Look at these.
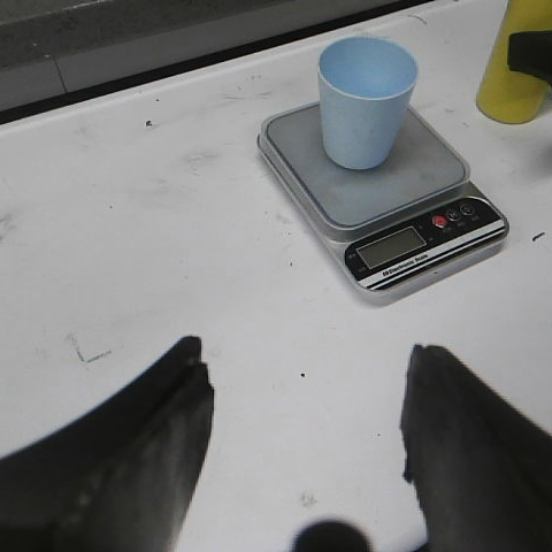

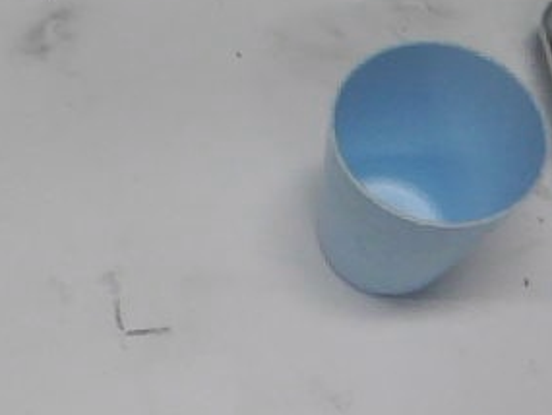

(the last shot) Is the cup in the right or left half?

right

